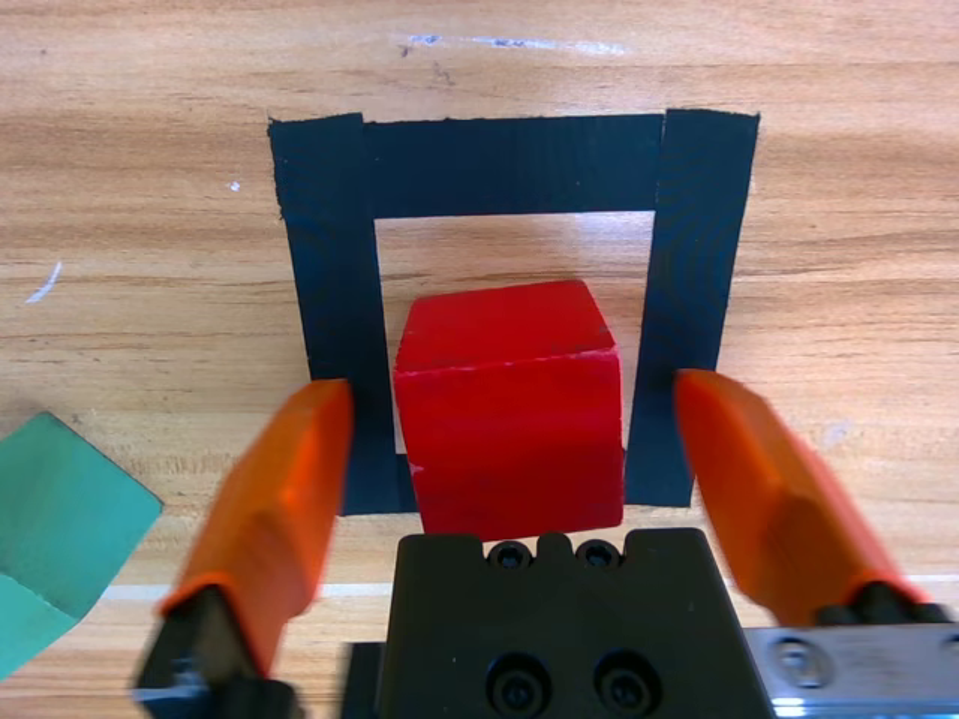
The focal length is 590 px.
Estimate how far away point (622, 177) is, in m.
0.13
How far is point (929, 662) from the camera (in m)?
0.07
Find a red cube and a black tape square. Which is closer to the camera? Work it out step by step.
Red cube: at (508, 406), depth ≈ 10.3 cm
Black tape square: at (510, 167), depth ≈ 12.6 cm
Depths: 10.3 < 12.6
Closer to the camera: red cube
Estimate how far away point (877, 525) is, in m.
0.17
